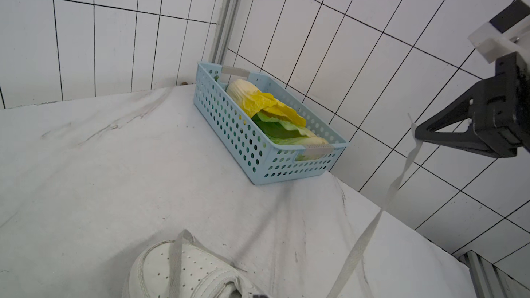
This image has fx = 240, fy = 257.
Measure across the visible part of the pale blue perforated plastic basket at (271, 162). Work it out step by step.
Real size ≈ 29.9 cm
Opposite edges: (196, 74), (315, 175)
Apparent size = √((315 - 196)² + (175 - 74)²) = 156 px
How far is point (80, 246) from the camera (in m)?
0.233
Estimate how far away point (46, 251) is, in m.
0.218
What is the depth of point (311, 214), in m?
0.396
